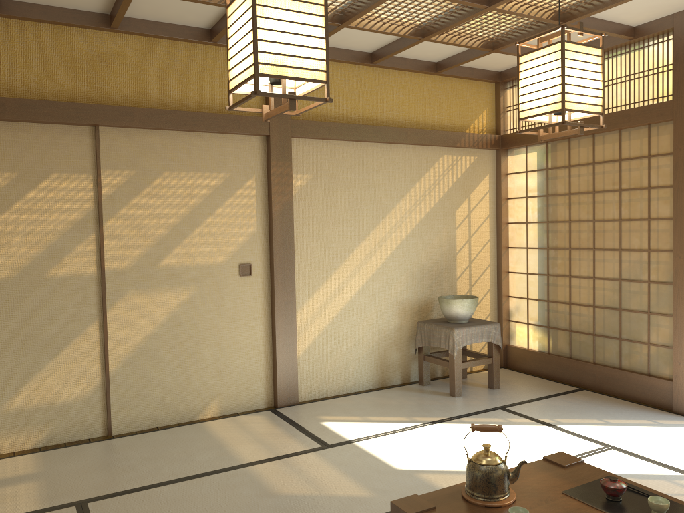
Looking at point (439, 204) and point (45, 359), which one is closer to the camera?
point (45, 359)

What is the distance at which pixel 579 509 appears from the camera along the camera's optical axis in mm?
2303

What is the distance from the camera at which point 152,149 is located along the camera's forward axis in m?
4.39

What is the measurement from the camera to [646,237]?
4748 mm

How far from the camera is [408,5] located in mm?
3985

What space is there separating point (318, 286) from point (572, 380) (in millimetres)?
2468

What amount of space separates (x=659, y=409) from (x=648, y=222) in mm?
1463

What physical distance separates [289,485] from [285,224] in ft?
7.07

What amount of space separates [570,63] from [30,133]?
11.5 feet

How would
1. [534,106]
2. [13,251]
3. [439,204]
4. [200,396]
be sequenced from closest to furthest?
[534,106] → [13,251] → [200,396] → [439,204]

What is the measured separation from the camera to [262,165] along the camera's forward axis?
4.82 metres

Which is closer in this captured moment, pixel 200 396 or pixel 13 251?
pixel 13 251

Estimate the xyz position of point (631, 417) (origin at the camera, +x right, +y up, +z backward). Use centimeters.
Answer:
(215, -120, -441)

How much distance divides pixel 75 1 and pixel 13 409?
2.76 m

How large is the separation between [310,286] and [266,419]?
3.78 ft

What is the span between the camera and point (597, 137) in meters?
5.10

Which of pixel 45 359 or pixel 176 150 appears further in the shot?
pixel 176 150

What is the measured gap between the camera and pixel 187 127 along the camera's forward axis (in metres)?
4.44

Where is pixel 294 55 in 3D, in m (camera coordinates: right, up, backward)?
(-0.13, 0.54, -1.60)

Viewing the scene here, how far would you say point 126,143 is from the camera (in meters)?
4.30

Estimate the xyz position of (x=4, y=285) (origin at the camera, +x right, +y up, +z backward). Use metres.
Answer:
(-2.26, -0.19, -3.97)

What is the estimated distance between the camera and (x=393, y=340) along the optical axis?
5.49 m

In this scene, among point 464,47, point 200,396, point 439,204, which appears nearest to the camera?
point 200,396
